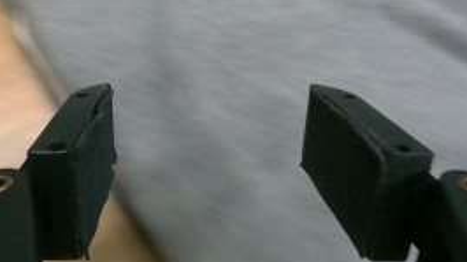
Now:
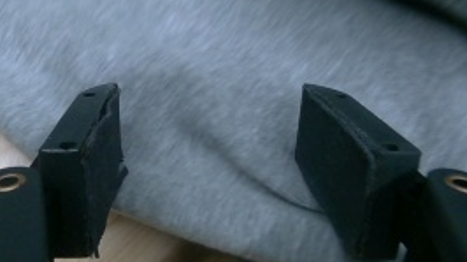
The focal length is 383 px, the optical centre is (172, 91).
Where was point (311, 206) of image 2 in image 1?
moved
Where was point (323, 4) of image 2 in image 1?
out of view
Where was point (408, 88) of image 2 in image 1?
out of view
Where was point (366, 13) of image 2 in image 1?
out of view
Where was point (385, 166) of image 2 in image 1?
on the gripper
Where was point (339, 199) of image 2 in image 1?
on the gripper
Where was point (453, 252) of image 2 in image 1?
on the gripper
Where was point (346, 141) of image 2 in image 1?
on the gripper
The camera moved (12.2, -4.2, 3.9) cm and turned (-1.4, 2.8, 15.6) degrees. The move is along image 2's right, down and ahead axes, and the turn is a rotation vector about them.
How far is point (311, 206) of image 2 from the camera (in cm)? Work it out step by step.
Same point in image 1: it moved, so can't triangulate
Estimated depth ~ 9.1 cm
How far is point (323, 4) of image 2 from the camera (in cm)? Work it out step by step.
Same point in image 1: out of view, so can't triangulate
Estimated depth ~ 13.1 cm
